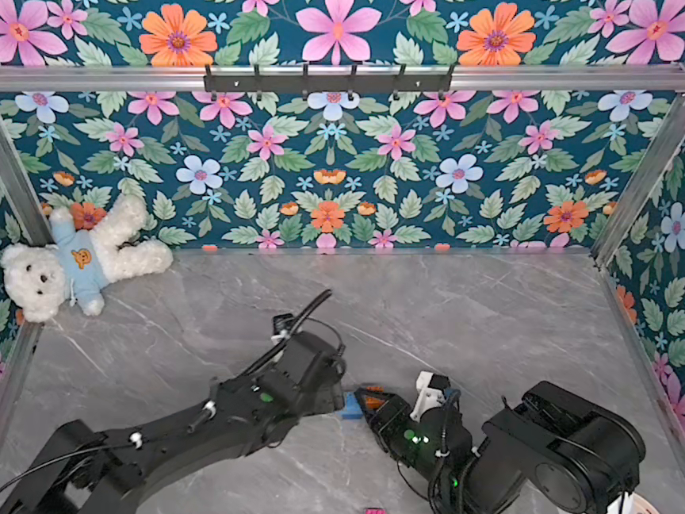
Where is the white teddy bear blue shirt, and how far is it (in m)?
(74, 266), 1.099 m
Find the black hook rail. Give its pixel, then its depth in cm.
(351, 83), 93.1 cm
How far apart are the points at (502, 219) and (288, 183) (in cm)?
44.9
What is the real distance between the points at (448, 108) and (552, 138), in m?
0.209
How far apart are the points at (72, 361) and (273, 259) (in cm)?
44.1
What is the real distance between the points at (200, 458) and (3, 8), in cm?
75.5
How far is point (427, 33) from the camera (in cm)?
91.4
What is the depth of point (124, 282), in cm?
116.4
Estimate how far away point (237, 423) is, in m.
0.603
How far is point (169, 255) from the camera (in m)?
1.156
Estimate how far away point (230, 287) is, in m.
1.166
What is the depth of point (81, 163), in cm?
110.0
